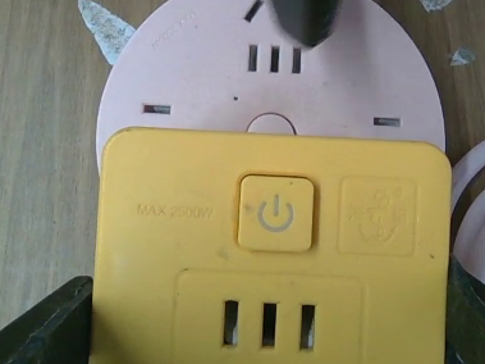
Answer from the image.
- Which way does the round pink socket slide in the picture if it's pulled toward the yellow plug block at pixel [302, 324], right or left?
- right
- After the yellow plug block at pixel [302, 324] and the round pink socket trade places, the round pink socket ends up on which side of where it started in the image, left or right?
- right
- In standard image coordinates, where y grows downward, which of the round pink socket or the yellow plug block at pixel [302, 324] has the larger y value?
- the yellow plug block
- To bring the camera into contact with one of the yellow plug block at pixel [302, 324] or the round pink socket, which needs more travel?
- the round pink socket
